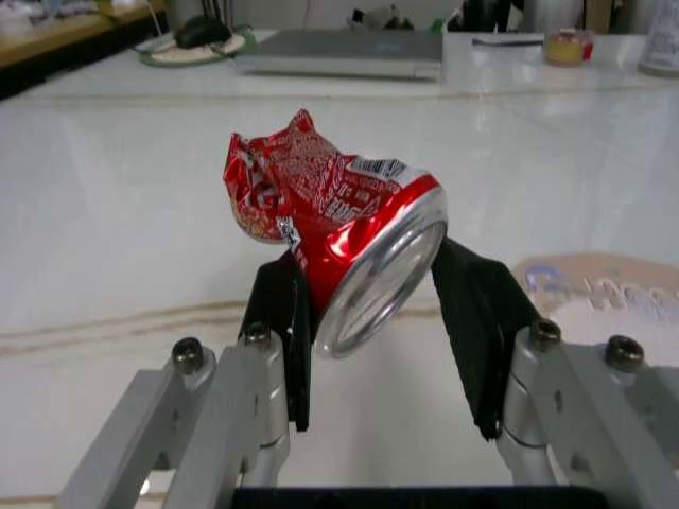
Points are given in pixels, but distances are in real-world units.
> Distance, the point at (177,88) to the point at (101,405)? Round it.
I'd say 16 inches.
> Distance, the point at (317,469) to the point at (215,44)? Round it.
I'd say 26 inches.
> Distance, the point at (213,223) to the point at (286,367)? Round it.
I'd say 7 inches.
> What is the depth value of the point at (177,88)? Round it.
I'd estimate 19 inches.
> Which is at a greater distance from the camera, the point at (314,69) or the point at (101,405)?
The farther one is the point at (314,69).
